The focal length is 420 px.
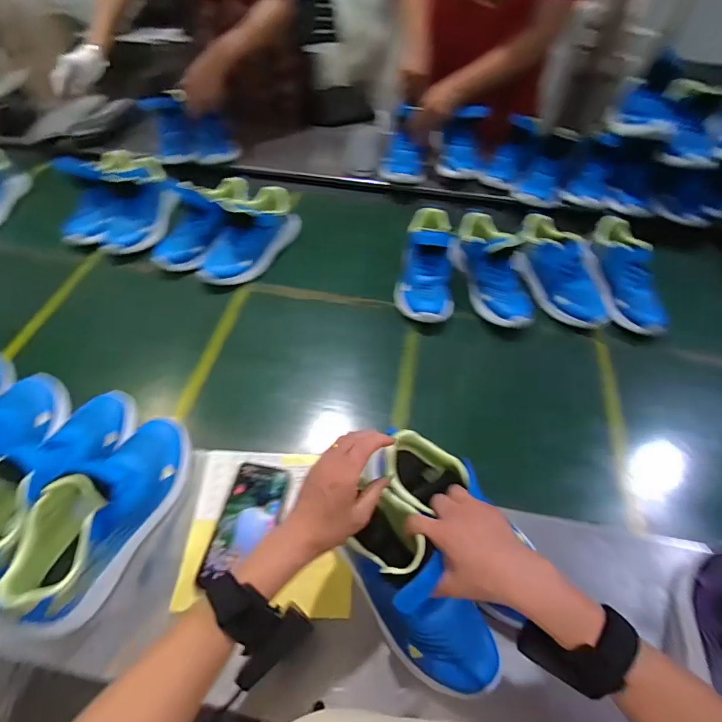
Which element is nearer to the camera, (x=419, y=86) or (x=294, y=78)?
(x=419, y=86)

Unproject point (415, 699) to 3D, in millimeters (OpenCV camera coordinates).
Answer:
(56, 350, 428)

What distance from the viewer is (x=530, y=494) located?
26.97 inches

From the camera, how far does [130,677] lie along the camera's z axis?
30.2 cm

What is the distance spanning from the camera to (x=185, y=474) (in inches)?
22.25

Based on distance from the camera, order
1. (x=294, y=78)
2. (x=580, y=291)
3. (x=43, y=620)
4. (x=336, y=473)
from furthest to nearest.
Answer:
(x=294, y=78), (x=580, y=291), (x=43, y=620), (x=336, y=473)

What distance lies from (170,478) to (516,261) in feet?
2.260

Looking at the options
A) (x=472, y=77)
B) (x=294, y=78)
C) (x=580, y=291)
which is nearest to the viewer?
(x=580, y=291)

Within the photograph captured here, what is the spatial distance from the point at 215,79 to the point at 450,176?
0.577m

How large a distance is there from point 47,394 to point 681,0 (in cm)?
136.9

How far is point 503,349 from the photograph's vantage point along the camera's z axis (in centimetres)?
82.1

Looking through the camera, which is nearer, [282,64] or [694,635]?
[694,635]

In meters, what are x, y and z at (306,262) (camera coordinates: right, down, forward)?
(-0.139, -0.249, 1.052)

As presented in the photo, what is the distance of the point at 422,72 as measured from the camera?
96.0 cm

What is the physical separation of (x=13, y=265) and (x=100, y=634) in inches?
37.84

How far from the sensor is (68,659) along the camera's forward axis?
0.457 metres

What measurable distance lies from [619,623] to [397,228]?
34.52 inches

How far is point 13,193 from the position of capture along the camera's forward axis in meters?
0.926

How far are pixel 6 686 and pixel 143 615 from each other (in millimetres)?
864

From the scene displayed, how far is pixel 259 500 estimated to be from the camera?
0.551m

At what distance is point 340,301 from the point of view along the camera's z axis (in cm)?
84.8

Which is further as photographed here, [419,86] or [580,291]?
[419,86]

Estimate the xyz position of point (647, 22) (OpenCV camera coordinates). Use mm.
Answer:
(630, -745, 913)
